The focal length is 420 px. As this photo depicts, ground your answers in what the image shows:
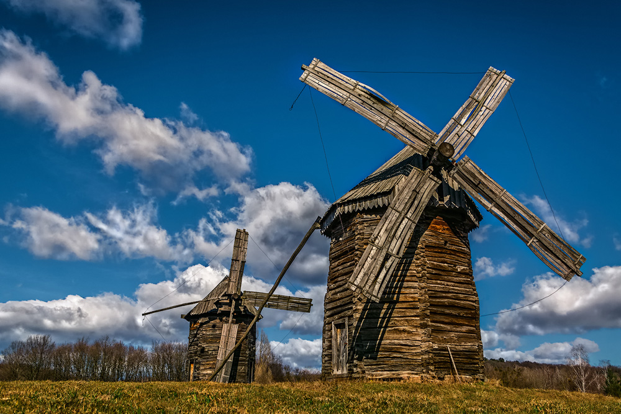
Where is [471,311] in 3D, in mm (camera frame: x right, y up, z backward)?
(6408, -4148, -16547)

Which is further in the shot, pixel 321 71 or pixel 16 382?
pixel 321 71

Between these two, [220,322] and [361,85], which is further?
[220,322]

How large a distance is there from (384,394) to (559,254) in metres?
9.49

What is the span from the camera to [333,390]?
1146 centimetres

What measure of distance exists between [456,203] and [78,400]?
1455cm

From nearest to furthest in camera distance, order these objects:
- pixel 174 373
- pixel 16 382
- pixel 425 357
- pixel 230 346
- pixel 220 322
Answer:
pixel 16 382 < pixel 425 357 < pixel 230 346 < pixel 220 322 < pixel 174 373

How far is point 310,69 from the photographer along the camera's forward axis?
57.2 feet

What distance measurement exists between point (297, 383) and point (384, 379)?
3.12 metres

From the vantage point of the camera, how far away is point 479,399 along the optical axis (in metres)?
10.7

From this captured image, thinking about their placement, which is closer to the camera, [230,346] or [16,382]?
[16,382]

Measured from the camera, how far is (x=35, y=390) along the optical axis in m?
9.34

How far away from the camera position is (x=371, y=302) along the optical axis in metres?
15.9

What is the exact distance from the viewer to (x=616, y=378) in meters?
32.6

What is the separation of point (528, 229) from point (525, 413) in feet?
28.9

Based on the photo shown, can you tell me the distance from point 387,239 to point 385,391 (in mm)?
5634

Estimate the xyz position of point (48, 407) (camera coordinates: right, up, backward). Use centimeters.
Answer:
(-415, -317, -659)

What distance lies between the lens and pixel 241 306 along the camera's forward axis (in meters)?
28.4

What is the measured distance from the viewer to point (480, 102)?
54.9 ft

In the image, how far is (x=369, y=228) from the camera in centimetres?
1703

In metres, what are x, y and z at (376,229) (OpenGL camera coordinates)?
(2.43, -0.83, -15.43)

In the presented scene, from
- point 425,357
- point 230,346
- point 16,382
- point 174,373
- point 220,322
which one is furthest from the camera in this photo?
point 174,373

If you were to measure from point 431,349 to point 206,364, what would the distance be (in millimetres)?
18505
